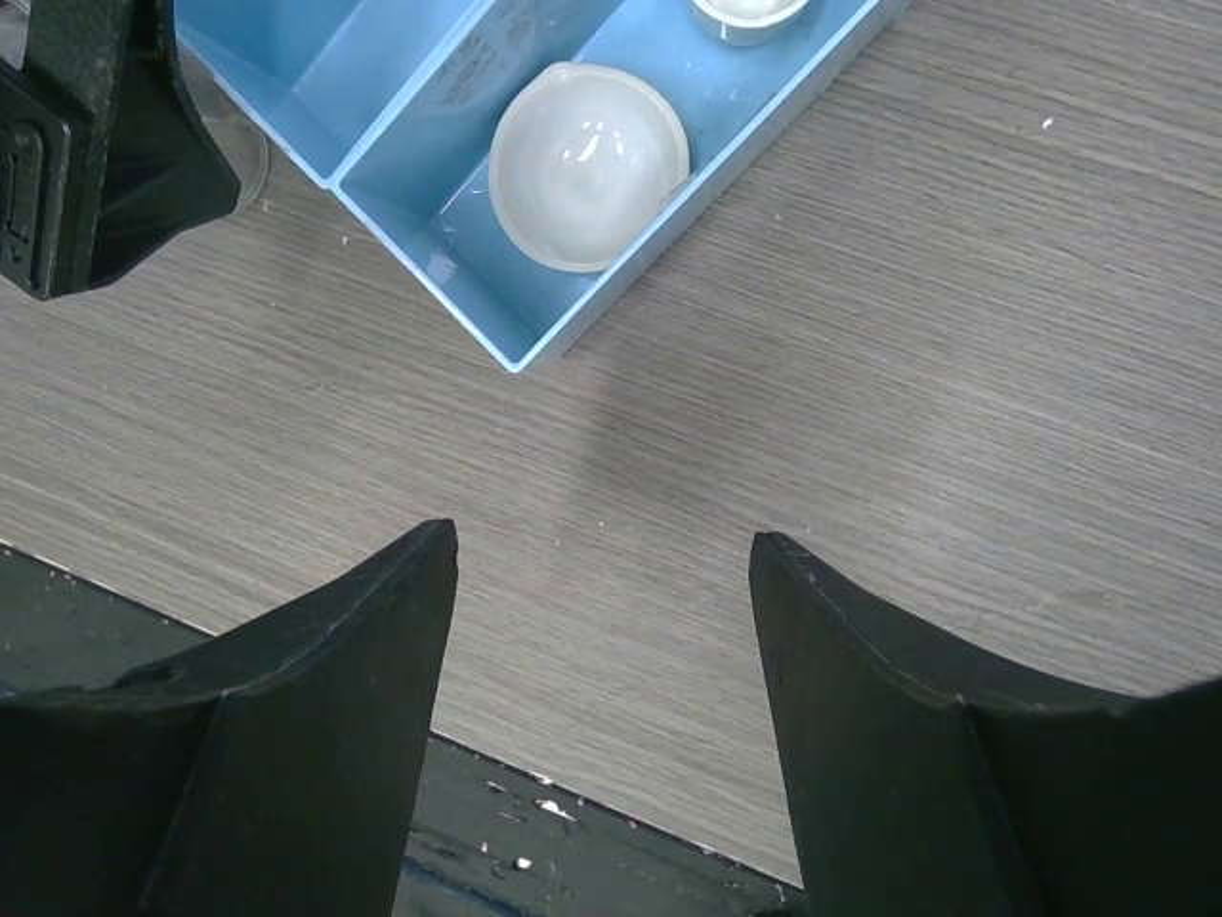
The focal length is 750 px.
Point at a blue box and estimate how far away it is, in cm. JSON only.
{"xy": [443, 56], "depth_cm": 19.6}
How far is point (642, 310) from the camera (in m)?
0.270
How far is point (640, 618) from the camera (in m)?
0.285
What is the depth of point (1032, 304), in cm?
25.3
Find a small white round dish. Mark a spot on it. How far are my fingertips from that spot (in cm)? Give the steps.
Where the fingertips would meet: pixel (599, 548), depth ≈ 14.9 cm
Small white round dish: pixel (587, 161), depth ≈ 24.2 cm
Forward = object depth − fingertip depth = 24.2 − 14.9 = 9.3 cm
Right of the fingertips ≈ -0.6 cm
Down from the fingertips ≈ -11.4 cm
Straight-line distance = √(forward² + right² + down²) = √(9.3² + (-0.6)² + (-11.4)²) = 14.7 cm
